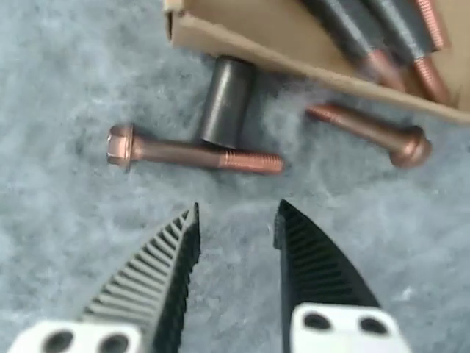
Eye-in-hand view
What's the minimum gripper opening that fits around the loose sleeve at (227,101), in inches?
about 0.7 inches

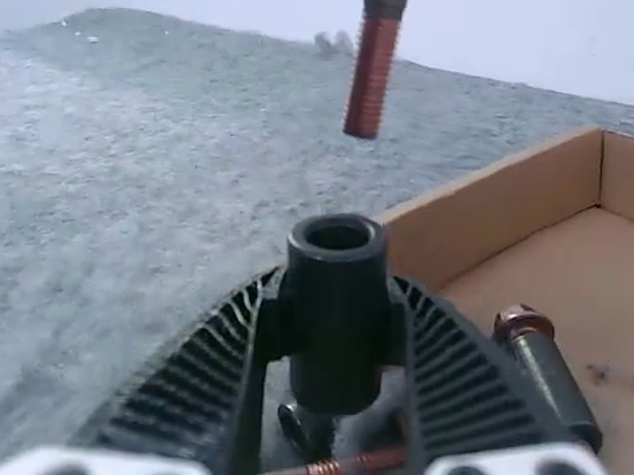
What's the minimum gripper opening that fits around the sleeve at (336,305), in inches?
about 0.8 inches

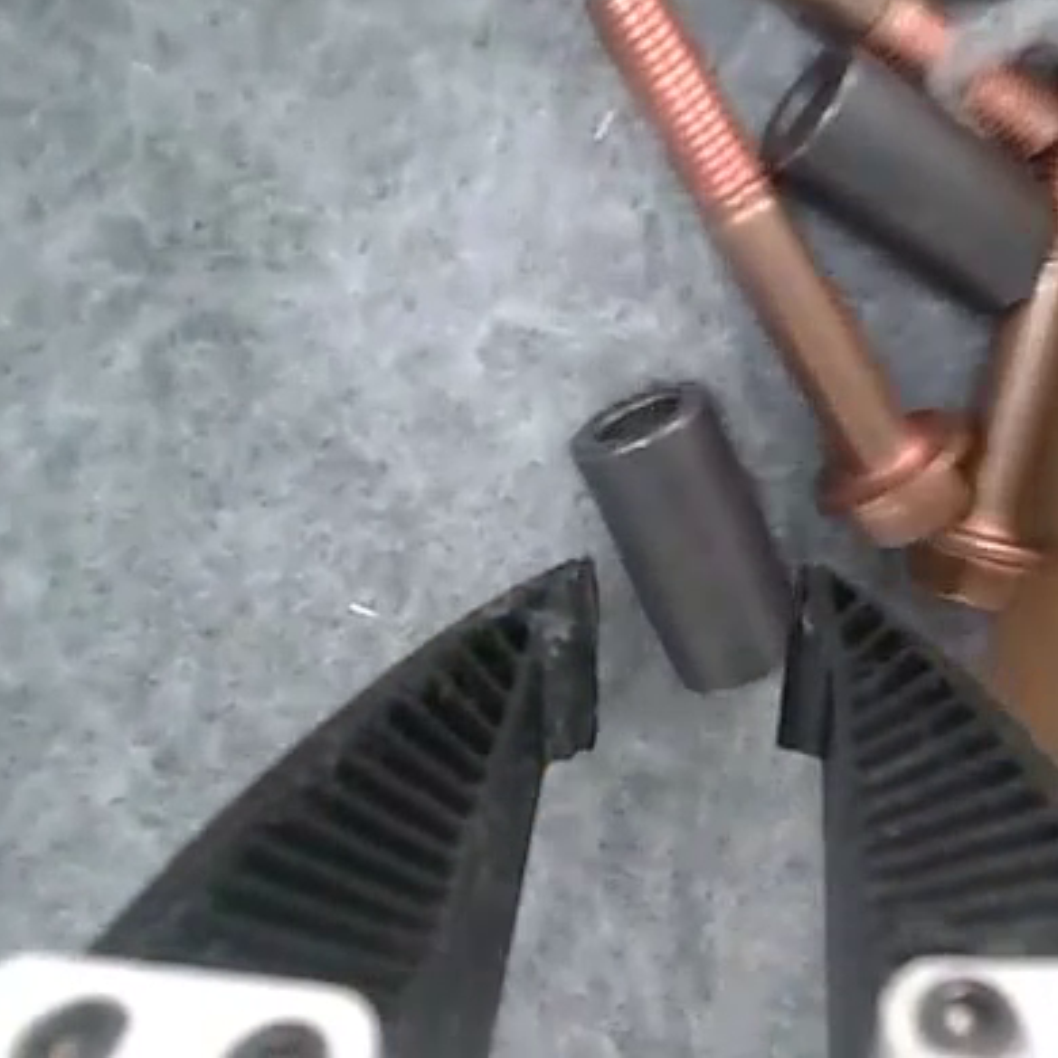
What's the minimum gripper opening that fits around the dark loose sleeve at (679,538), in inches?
about 0.7 inches

